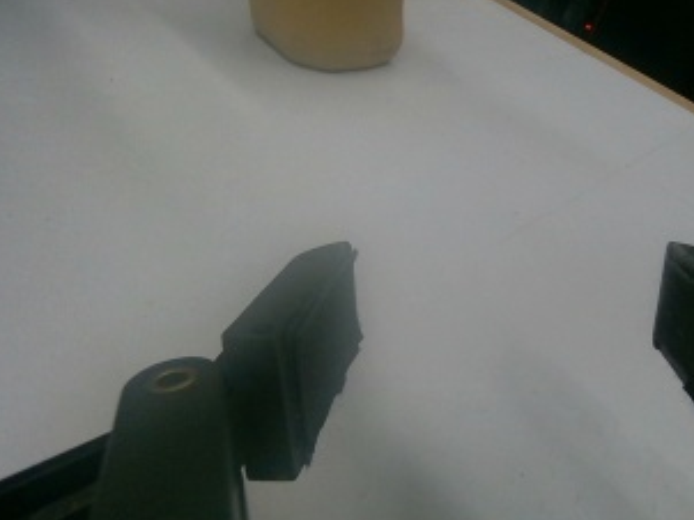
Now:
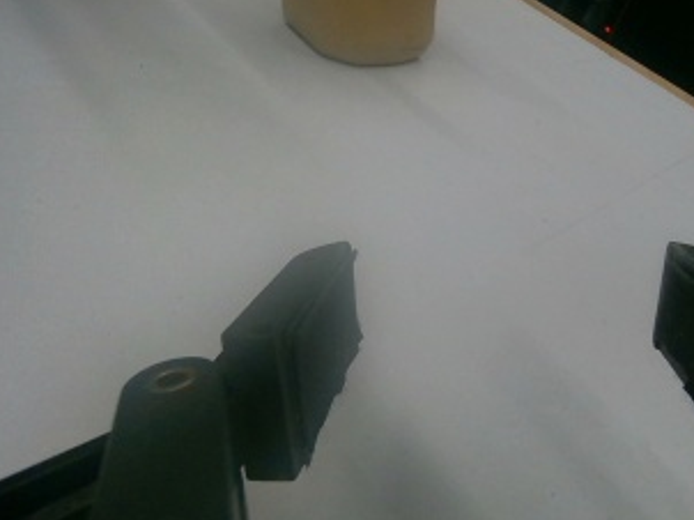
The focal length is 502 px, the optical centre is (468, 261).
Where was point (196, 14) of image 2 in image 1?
[164, 27]
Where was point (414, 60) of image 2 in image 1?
[385, 64]
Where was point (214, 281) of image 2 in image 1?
[185, 290]
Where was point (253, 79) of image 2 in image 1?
[223, 89]
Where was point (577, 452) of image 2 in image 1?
[555, 441]
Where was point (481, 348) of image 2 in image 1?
[456, 344]
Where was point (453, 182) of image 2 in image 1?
[427, 182]
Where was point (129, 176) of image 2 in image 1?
[97, 189]
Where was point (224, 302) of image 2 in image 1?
[194, 310]
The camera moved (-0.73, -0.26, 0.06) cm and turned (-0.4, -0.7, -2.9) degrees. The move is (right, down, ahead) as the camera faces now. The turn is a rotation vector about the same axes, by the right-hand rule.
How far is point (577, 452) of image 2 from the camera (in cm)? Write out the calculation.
In image 1: (555, 441)
Lens distortion: small
Corrected for the turn = (555, 441) rotated by (0.4, 0.7, 2.9) degrees = (552, 442)
Parallax in x = 552 - 577 = -25 px
Pixels from centre = 552 - 468 = 84 px
Depth = (focal length * move right - pixels from centre * move ahead) / parallax = (502 * (-0.73) - 84 * 0.06) / (-25) = (-366.46 - 5.04) / (-25) = -371.5 / (-25) = 14.9 cm
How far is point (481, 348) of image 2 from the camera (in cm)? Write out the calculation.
In image 1: (456, 344)
Lens distortion: small
Corrected for the turn = (456, 344) rotated by (0.4, 0.7, 2.9) degrees = (458, 340)
Parallax in x = 458 - 481 = -23 px
Pixels from centre = 458 - 468 = -10 px
Depth = (focal length * move right - pixels from centre * move ahead) / parallax = (502 * (-0.73) - (-10) * 0.06) / (-23) = (-366.46 - (-0.6)) / (-23) = -365.86 / (-23) = 15.9 cm
